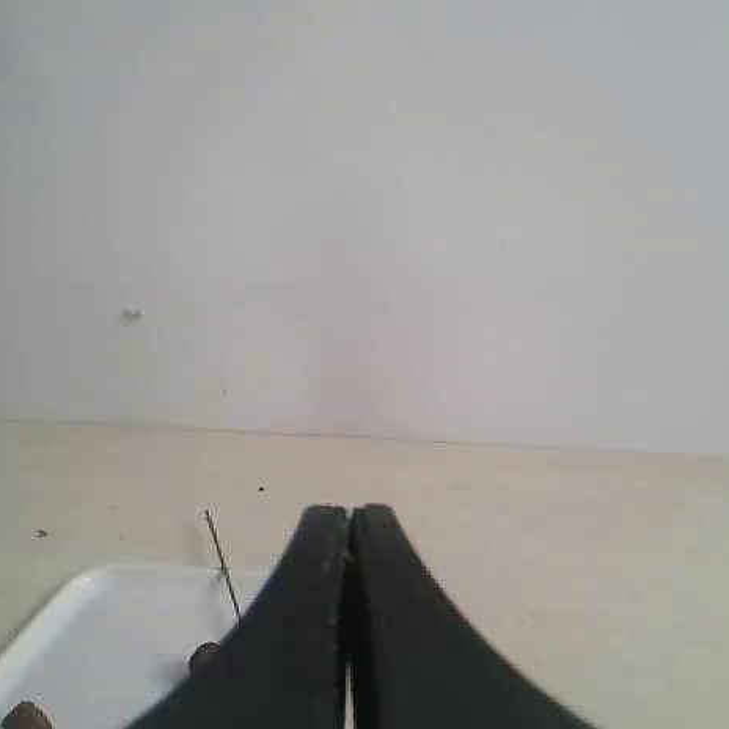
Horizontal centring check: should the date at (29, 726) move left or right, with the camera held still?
right
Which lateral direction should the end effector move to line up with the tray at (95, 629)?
left
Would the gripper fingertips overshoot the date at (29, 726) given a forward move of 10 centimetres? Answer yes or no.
no
